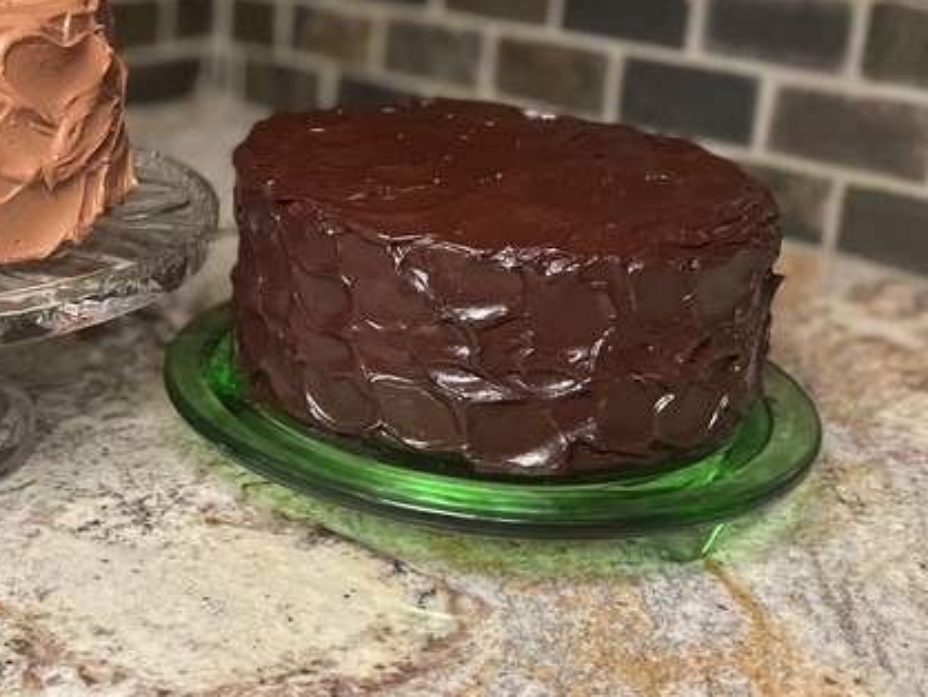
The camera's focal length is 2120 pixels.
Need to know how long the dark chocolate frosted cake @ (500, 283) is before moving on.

214 millimetres

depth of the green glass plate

832 millimetres

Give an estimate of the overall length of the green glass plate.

252 millimetres

